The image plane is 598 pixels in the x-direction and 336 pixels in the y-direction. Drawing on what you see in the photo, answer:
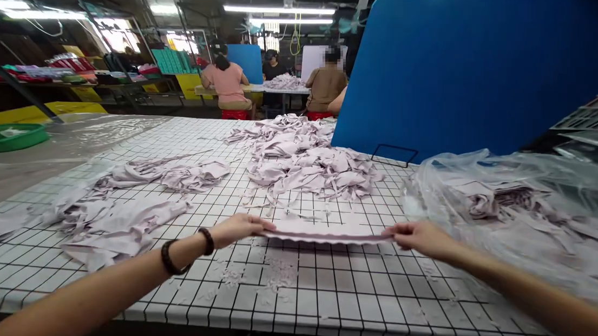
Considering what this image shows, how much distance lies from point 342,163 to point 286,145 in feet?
0.96

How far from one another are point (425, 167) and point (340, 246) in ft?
1.27

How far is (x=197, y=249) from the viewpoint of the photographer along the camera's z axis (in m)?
0.25

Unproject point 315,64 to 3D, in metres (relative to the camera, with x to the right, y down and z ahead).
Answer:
(0.188, -1.676, 2.225)

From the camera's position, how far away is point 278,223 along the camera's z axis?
451 mm

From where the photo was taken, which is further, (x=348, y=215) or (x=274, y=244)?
(x=348, y=215)

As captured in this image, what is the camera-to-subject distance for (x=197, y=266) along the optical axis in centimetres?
33.6

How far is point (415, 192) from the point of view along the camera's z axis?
558 mm

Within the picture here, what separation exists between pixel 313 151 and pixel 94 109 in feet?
6.94

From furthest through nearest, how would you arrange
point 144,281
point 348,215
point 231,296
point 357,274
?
1. point 348,215
2. point 357,274
3. point 231,296
4. point 144,281

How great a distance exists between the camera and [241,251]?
37.3 centimetres

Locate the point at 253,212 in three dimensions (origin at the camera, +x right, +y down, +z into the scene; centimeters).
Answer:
(-13.4, 17.4, 47.8)

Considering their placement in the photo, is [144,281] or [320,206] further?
[320,206]

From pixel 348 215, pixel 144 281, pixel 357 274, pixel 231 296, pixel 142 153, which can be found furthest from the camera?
pixel 142 153

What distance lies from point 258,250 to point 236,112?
2.36 m

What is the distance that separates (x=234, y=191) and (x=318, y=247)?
34.2cm

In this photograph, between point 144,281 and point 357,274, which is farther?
point 357,274

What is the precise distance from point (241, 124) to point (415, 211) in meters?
1.09

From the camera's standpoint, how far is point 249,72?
2.37 m

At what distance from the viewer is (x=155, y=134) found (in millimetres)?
917

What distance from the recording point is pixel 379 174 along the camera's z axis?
698 mm

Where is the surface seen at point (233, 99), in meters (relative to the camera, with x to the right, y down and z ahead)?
(-0.769, -1.055, 1.997)

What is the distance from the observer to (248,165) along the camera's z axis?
656mm
